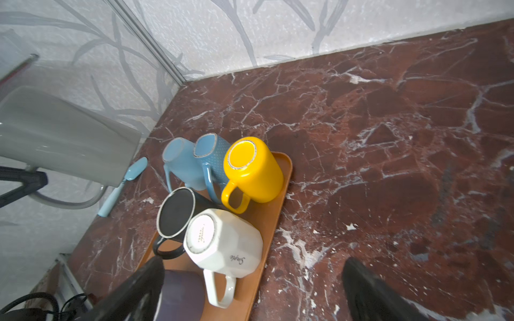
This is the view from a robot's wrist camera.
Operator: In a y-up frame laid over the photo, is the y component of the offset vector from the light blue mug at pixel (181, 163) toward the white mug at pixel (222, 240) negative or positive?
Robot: negative
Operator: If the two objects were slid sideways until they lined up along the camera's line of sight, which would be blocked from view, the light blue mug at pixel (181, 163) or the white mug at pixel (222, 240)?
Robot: the light blue mug
